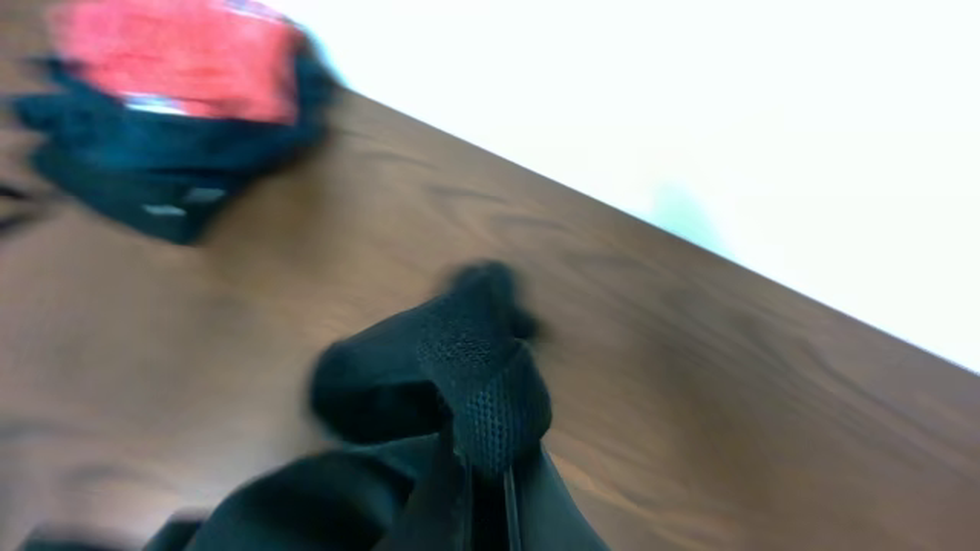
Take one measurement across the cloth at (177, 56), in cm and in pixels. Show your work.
True size ≈ 25.5 cm
Edges: (59, 49), (289, 63)
Apparent size = sqrt((289 - 59)^2 + (63 - 49)^2) = 230 px
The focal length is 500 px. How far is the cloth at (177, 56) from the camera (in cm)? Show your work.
Distance = focal length * true size / apparent size = 500 * 25.5 / 230 = 55.4 cm
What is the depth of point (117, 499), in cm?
46.5
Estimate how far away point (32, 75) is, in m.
0.705
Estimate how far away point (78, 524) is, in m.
0.454
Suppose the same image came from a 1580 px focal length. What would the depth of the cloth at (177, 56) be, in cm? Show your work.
Distance = focal length * true size / apparent size = 1580 * 25.5 / 230 = 175.2 cm
